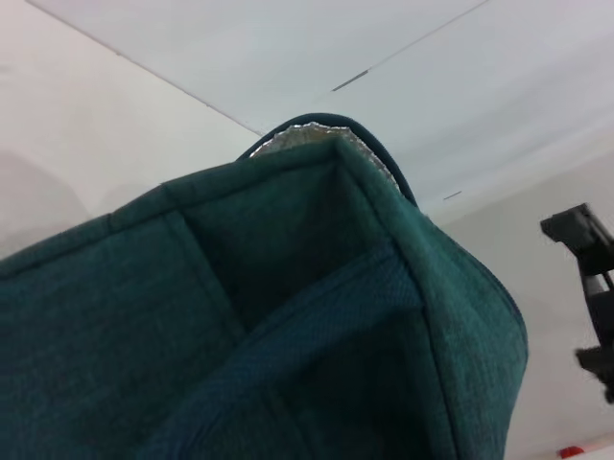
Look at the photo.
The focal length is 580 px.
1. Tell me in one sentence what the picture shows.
A dark green fabric item with a stitched edge and a blue-green strip fills the foreground, with pale surfaces behind it and a blurry black object at the right.
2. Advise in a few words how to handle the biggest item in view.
Grip the fabric edge gently
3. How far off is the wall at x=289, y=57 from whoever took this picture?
56.7 centimeters
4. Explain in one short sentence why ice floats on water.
Ice floats because it is less dense than liquid water.
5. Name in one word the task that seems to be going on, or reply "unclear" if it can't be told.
Unclear
